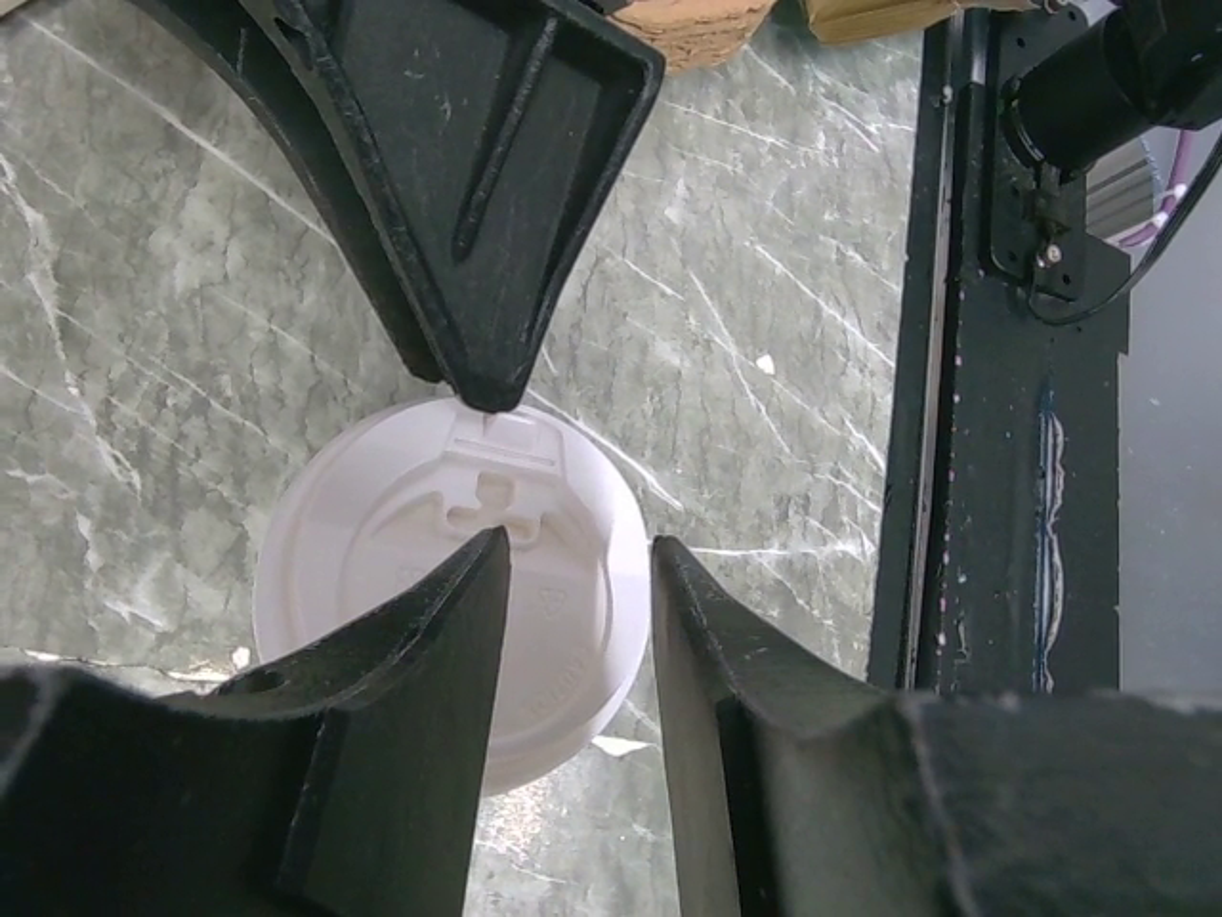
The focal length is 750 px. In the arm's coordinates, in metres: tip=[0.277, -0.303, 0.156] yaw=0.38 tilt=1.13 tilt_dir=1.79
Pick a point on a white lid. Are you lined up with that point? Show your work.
White lid: at (422, 476)
Spot straight below the gripper: (554, 560)
Error right in the picture ≈ -0.030 m
Error up in the picture ≈ 0.017 m
Picture right, in the arm's axes = (cos(yaw), sin(yaw)) = (cos(0.38), sin(0.38)) = (0.929, 0.371)
Picture up, in the arm's axes = (-sin(yaw), cos(yaw)) = (-0.371, 0.929)
Move = error right × picture right + error up × picture up = -0.030 × (0.929, 0.371) + 0.017 × (-0.371, 0.929) = (-0.034, 0.005) m
Target = tip + move = (0.277, -0.303) + (-0.034, 0.005) = (0.243, -0.298) m
Distance to move = √((-0.034)² + 0.005²) = 0.034 m
Lined up (within 0.02 m)? 0.034 ≥ 0.02, so no
